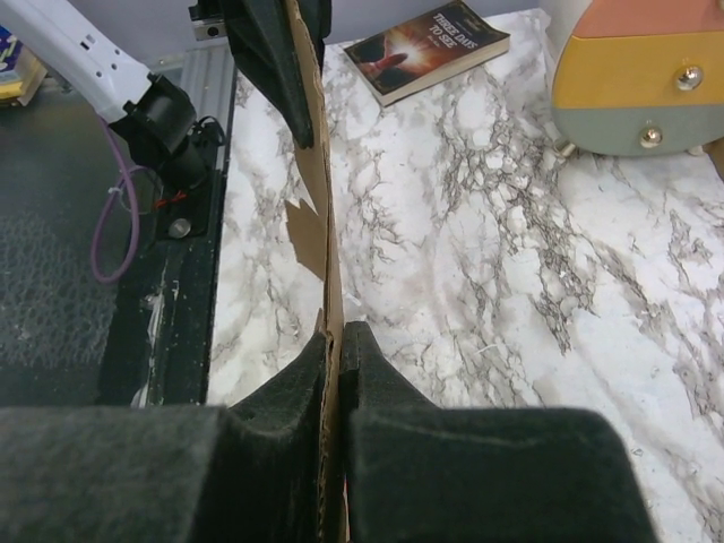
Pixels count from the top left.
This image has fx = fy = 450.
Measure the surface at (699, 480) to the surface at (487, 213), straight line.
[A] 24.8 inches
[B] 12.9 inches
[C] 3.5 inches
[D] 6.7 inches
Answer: [B]
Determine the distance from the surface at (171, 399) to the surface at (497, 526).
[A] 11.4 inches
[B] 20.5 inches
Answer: [B]
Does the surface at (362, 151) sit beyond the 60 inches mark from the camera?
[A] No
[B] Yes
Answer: [A]
